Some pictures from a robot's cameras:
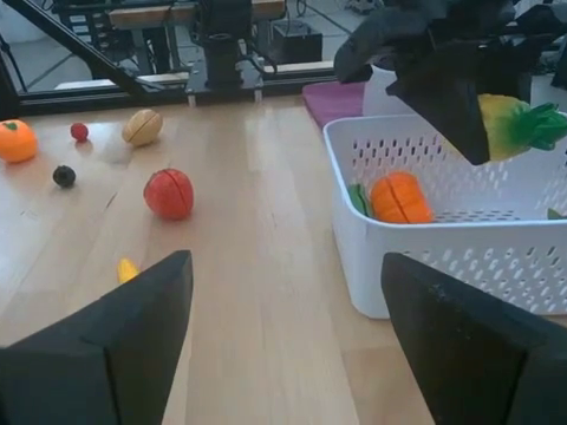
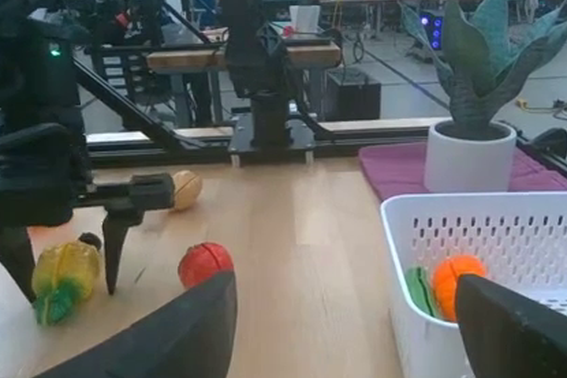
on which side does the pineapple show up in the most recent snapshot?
left
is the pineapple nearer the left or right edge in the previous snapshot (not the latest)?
right
